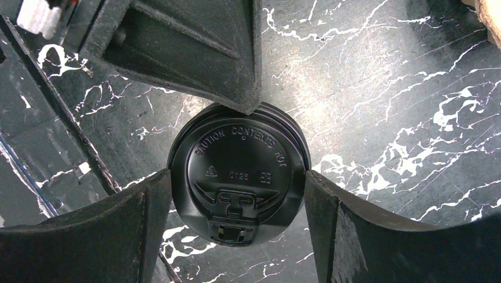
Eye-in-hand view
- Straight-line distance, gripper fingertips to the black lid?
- 1.4 cm
